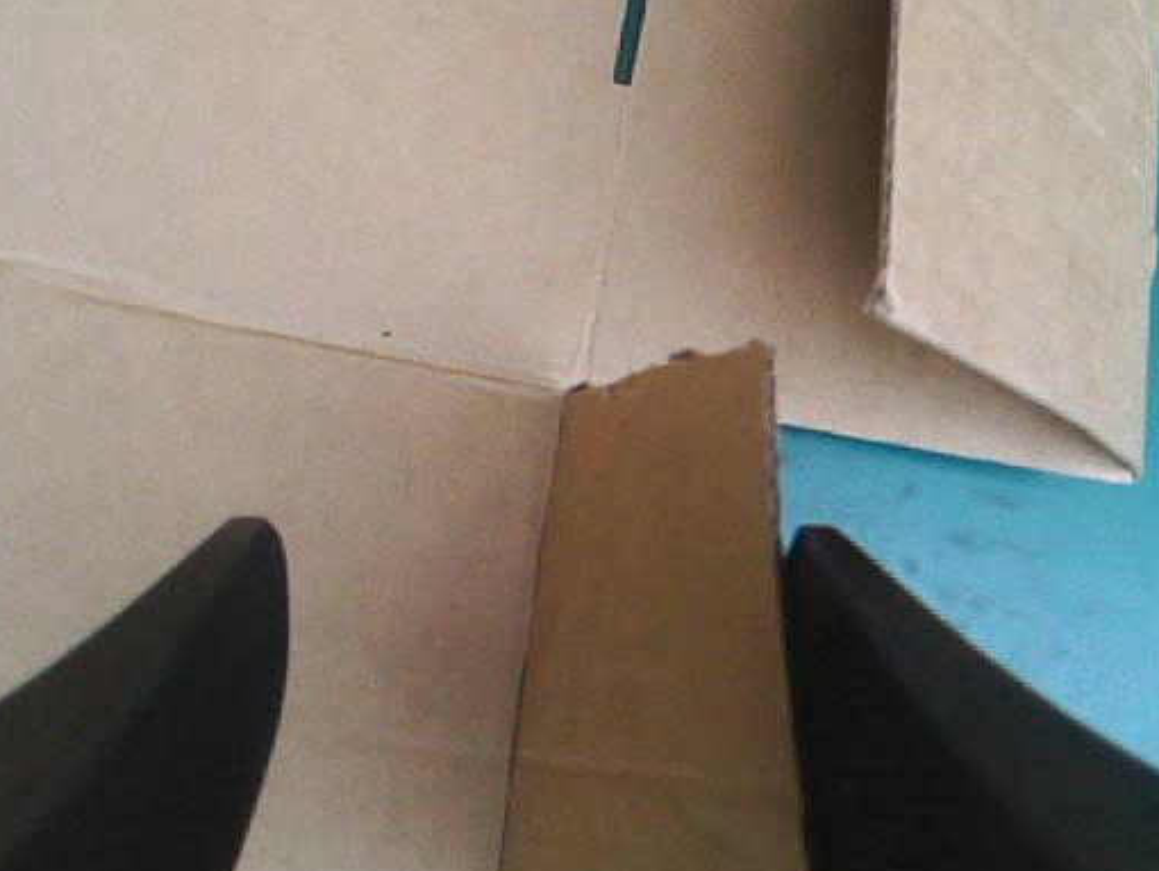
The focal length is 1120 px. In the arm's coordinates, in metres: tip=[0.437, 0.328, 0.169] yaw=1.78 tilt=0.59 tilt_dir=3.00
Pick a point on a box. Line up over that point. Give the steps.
Box: pixel (232, 178)
Spot straight below the gripper: (425, 568)
Error right in the picture ≈ -0.037 m
Error up in the picture ≈ 0.068 m
Picture right, in the arm's axes = (cos(yaw), sin(yaw)) = (cos(1.78), sin(1.78)) = (-0.208, 0.978)
Picture up, in the arm's axes = (-sin(yaw), cos(yaw)) = (-0.978, -0.208)
Move = error right · picture right + error up · picture up = -0.037 · (-0.208, 0.978) + 0.068 · (-0.978, -0.208) = (-0.059, -0.050) m
Target = tip + move = (0.437, 0.328) + (-0.059, -0.050) = (0.378, 0.278) m
Length of the move = √((-0.059)² + (-0.050)²) = 0.077 m
Already lined up (within 0.02 m)? 0.077 ≥ 0.02, so no
